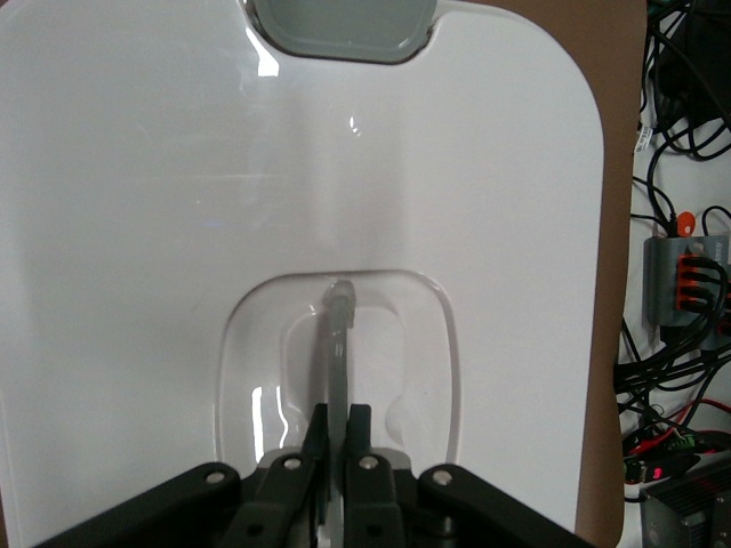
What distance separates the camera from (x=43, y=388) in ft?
0.497

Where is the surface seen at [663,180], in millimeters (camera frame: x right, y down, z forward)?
(313, -104, 467)

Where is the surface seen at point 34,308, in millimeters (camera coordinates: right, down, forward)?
(-112, 10, 147)

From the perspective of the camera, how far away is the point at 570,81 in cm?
17.7

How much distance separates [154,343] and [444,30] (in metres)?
0.156

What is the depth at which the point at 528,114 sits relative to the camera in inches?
6.91

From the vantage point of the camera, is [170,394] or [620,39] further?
[620,39]

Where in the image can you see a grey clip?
(342,29)

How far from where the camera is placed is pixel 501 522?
9.4cm

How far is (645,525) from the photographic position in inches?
20.34

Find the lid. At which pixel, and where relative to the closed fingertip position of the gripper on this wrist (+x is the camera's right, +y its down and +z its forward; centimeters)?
(150,204), offset (-6.5, -8.8, -1.3)

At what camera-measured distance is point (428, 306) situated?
7.15 inches

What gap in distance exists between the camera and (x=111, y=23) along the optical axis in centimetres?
14.0

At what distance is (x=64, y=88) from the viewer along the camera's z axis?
0.140 meters

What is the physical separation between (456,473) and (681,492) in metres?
0.541

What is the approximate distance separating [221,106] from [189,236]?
46mm

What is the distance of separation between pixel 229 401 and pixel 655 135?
1.600 ft

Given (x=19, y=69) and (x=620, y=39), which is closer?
(x=19, y=69)

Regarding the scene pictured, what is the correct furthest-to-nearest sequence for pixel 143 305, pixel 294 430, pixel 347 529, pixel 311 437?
pixel 294 430
pixel 143 305
pixel 311 437
pixel 347 529
